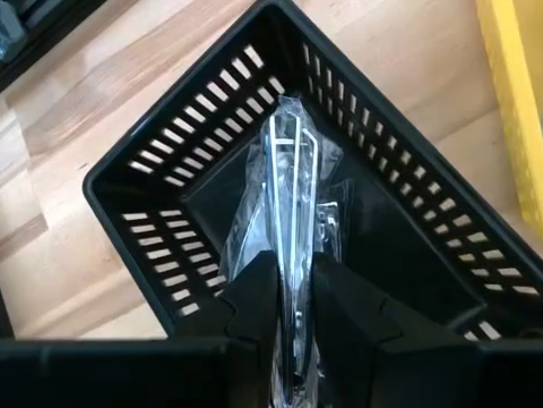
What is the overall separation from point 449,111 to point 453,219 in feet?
0.193

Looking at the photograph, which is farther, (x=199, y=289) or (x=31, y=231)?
(x=31, y=231)

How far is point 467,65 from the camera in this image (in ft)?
0.534

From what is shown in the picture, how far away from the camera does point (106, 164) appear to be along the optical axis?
0.151m

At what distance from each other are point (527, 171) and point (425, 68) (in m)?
0.074

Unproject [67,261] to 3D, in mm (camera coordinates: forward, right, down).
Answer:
(220, -126, 35)

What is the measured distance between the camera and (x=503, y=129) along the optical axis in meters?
0.157

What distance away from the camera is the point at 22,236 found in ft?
0.761

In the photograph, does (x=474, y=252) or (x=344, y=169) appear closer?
(x=474, y=252)

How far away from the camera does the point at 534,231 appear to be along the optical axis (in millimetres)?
149

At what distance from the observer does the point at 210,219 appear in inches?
7.43

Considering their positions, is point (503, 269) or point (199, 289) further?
point (199, 289)

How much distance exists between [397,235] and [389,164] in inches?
1.41

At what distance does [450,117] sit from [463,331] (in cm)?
9.1

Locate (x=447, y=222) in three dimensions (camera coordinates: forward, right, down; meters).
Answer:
(0.136, 0.065, 0.007)

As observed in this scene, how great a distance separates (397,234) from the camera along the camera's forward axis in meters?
0.164

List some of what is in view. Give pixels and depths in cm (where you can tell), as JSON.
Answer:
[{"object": "black basket", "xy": [178, 147], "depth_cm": 16.6}, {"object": "silvery packet", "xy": [291, 171]}]

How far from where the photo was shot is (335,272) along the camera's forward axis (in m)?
0.089
